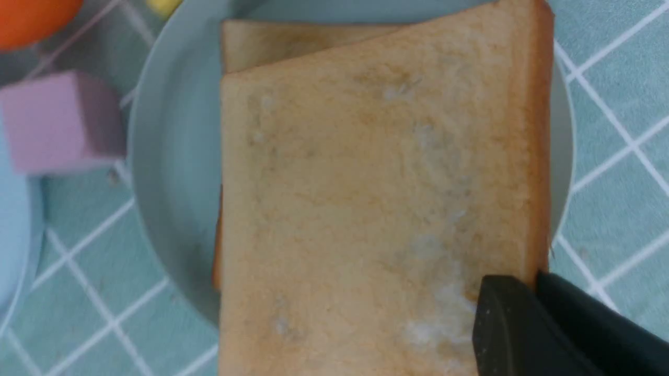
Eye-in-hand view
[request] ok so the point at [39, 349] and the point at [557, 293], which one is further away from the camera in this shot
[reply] point at [39, 349]
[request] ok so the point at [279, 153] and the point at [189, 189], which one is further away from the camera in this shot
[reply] point at [189, 189]
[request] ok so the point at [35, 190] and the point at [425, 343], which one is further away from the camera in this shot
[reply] point at [35, 190]
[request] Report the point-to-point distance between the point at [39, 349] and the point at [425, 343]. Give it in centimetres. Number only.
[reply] 21.2
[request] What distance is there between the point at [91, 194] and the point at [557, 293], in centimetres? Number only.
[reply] 21.2
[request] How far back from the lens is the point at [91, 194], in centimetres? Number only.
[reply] 23.1
